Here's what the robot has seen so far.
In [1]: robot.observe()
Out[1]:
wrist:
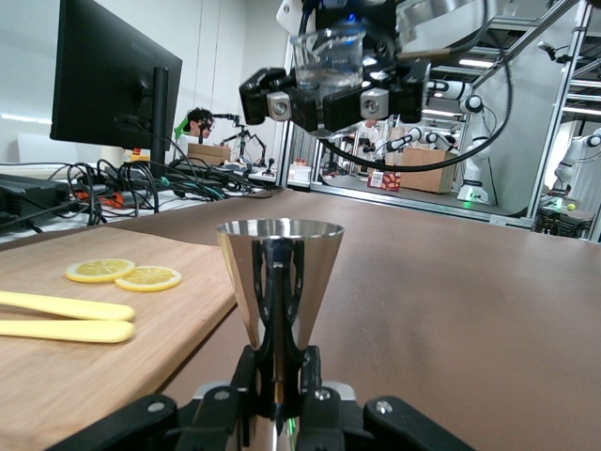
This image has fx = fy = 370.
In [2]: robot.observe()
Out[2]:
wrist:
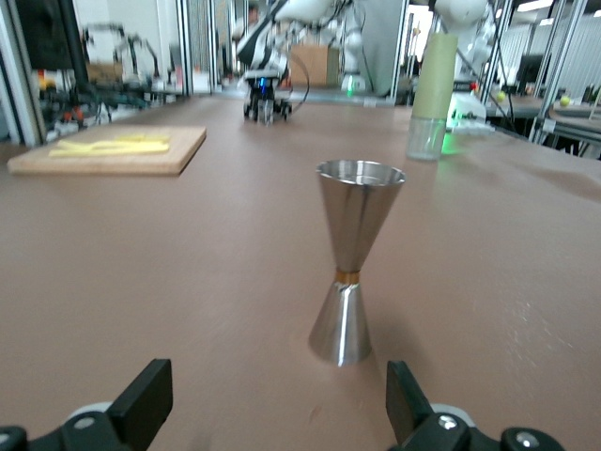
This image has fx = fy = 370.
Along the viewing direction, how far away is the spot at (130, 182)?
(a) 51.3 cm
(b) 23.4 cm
(a) 51.3 cm
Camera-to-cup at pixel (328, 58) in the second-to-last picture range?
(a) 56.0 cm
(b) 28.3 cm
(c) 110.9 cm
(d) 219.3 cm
(b) 28.3 cm
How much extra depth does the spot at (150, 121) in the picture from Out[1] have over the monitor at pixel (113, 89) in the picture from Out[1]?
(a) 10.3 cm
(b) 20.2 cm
(b) 20.2 cm
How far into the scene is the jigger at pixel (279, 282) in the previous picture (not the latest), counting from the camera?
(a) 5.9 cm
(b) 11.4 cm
(b) 11.4 cm
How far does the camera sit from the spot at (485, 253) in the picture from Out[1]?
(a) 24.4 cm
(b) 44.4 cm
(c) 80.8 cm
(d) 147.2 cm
(c) 80.8 cm
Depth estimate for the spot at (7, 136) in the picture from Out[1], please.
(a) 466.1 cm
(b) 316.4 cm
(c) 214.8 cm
(c) 214.8 cm
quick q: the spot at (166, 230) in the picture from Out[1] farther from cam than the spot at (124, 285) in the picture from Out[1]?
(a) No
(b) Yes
(b) Yes
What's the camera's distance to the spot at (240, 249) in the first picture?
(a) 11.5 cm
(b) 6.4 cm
(a) 11.5 cm
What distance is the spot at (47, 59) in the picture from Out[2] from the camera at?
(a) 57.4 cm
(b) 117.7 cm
(b) 117.7 cm
